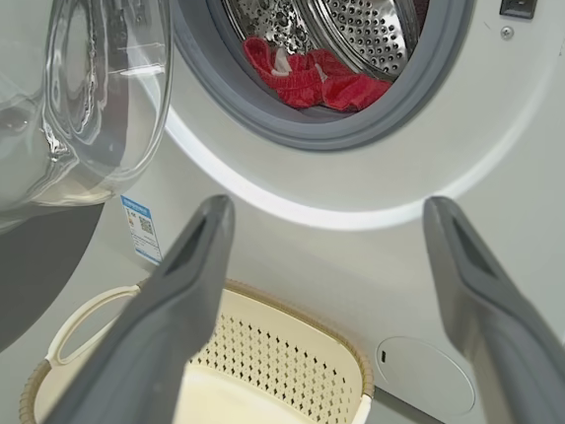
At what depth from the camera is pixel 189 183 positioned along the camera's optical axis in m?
0.584

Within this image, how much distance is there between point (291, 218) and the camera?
50.6 centimetres

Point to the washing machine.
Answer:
(369, 226)

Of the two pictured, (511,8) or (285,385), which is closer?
(511,8)

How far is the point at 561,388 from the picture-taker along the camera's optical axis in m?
0.066

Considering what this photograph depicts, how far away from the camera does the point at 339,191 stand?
1.541ft

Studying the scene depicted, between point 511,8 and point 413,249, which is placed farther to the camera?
point 413,249

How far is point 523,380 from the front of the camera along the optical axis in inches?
2.67

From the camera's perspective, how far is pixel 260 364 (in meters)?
0.575

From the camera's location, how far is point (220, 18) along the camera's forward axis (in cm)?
53.7

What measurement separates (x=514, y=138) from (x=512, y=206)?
0.054 meters

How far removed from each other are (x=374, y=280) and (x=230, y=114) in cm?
22.8

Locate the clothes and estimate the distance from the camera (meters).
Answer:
(315,79), 0.529 meters

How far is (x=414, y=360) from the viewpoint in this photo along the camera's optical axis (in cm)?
50.7

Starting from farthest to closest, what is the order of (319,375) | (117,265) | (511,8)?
(117,265) → (319,375) → (511,8)

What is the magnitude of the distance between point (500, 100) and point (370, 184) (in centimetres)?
14.2

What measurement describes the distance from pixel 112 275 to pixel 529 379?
0.797m

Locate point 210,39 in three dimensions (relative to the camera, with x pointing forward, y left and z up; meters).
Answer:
(0.523, 0.078, 0.186)

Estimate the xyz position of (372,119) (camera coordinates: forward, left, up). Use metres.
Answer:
(0.407, -0.076, 0.079)
